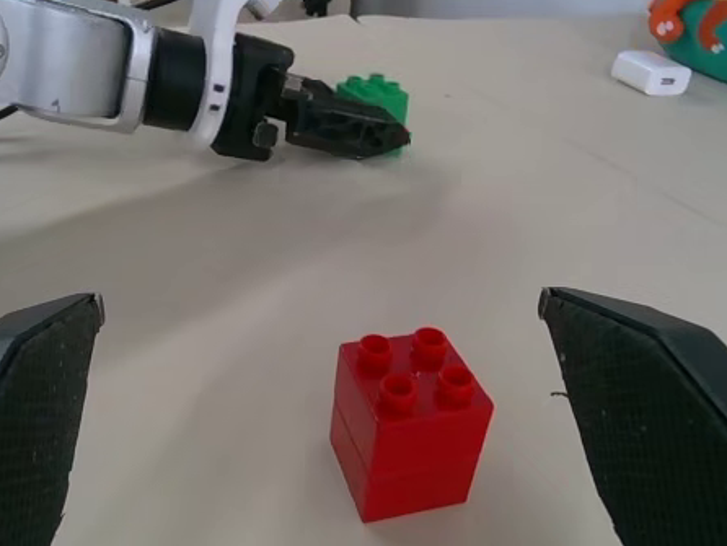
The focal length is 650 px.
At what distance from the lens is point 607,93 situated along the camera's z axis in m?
0.533

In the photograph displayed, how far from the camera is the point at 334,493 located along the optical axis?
18.3cm

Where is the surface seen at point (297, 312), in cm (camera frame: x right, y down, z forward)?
(-2.6, 1.5, 25.0)

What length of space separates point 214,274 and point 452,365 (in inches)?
5.07

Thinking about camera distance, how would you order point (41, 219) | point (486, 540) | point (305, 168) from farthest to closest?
point (305, 168), point (41, 219), point (486, 540)

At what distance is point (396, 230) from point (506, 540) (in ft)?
0.541

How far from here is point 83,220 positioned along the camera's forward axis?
29.0cm

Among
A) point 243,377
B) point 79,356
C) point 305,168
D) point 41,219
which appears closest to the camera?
point 79,356

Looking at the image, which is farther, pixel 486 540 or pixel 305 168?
pixel 305 168

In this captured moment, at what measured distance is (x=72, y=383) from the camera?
85mm

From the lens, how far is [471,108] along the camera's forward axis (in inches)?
18.64

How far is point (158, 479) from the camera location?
17.9 centimetres

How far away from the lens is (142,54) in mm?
288

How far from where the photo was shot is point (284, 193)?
33.4 cm

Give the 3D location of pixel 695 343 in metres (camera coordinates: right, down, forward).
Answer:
(0.038, 0.008, 0.078)

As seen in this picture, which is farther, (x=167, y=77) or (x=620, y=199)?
(x=620, y=199)

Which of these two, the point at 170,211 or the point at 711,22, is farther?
the point at 711,22

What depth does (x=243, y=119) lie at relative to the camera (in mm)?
324

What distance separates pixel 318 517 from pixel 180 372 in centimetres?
7.2

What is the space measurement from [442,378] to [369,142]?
0.719ft

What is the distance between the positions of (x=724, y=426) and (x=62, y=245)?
26.7 cm

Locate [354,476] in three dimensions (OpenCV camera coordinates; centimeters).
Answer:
(-0.3, 5.6, 17.9)

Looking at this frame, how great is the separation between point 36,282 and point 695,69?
0.595m
